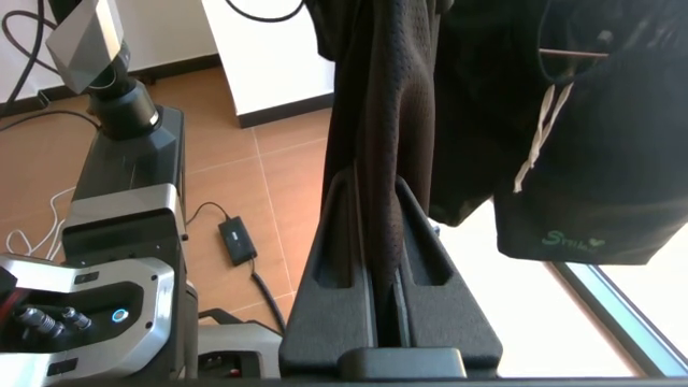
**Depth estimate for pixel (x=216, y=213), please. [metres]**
1.57

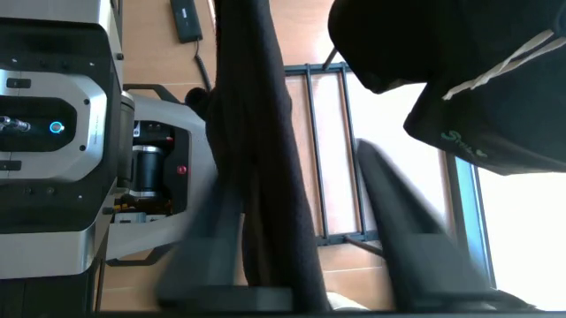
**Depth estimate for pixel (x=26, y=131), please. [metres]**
0.36

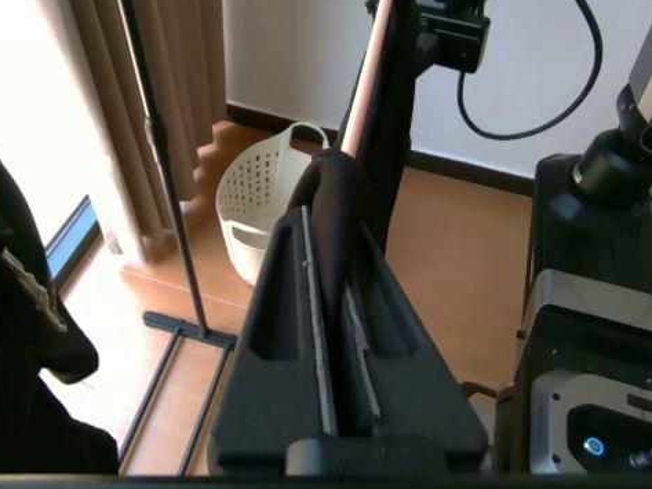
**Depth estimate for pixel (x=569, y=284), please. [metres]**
0.55

